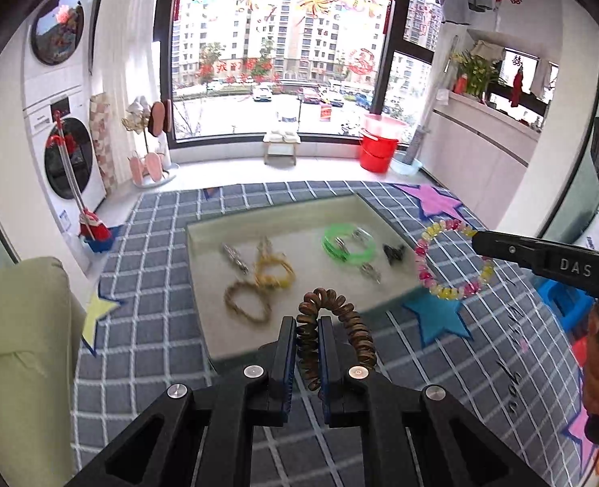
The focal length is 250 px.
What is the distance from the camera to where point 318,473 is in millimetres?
143

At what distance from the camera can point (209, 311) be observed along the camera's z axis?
26.0cm

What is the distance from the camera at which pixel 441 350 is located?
0.243 meters

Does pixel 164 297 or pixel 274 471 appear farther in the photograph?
pixel 164 297

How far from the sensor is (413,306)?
29.1 cm

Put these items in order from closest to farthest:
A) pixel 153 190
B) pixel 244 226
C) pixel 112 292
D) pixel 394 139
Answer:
1. pixel 112 292
2. pixel 244 226
3. pixel 153 190
4. pixel 394 139

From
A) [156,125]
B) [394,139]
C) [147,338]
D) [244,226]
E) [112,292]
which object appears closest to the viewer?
[147,338]

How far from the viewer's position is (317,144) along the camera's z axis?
6.595ft

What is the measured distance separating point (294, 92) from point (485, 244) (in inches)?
80.10

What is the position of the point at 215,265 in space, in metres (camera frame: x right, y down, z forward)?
(-0.110, 0.028, 0.315)

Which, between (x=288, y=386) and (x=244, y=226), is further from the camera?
(x=244, y=226)

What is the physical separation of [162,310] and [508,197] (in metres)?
1.794

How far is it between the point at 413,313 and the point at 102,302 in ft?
1.348

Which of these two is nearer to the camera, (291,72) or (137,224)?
(137,224)

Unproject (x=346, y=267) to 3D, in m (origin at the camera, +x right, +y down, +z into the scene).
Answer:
(0.064, 0.032, 0.332)

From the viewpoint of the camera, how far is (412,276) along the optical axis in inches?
12.97

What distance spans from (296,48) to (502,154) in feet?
5.491

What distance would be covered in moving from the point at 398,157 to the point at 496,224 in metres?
1.101

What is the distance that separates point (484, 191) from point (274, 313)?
70.61 inches

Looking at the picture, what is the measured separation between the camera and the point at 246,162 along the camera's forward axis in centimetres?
188.9

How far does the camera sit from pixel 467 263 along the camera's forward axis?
0.366m

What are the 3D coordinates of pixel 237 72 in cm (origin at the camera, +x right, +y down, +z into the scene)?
(-49.2, -134.2, 156.3)

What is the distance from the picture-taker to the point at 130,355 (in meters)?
0.205
